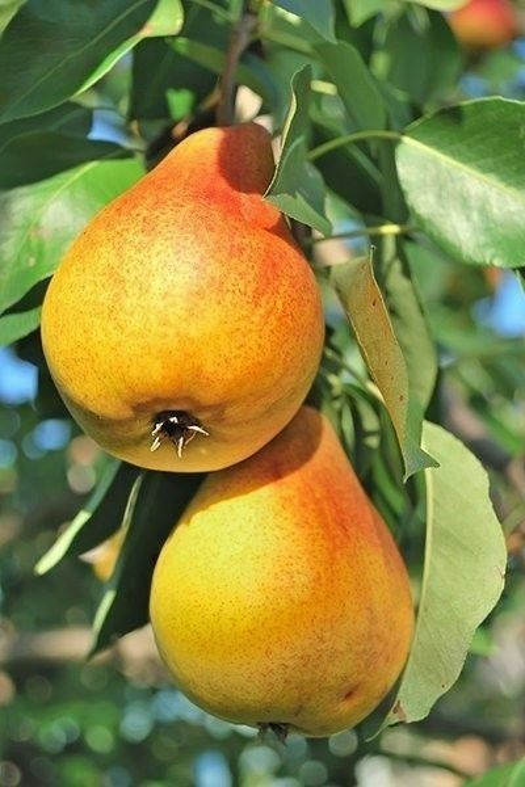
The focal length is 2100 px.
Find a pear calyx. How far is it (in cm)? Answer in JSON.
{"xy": [176, 429], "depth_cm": 51.7}
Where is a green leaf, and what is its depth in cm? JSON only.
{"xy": [450, 575], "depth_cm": 56.4}
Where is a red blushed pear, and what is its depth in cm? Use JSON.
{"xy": [187, 312], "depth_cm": 49.4}
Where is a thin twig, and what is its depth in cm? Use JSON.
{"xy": [365, 232], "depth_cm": 61.9}
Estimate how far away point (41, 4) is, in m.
0.564
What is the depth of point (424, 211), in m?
0.588
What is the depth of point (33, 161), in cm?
59.7
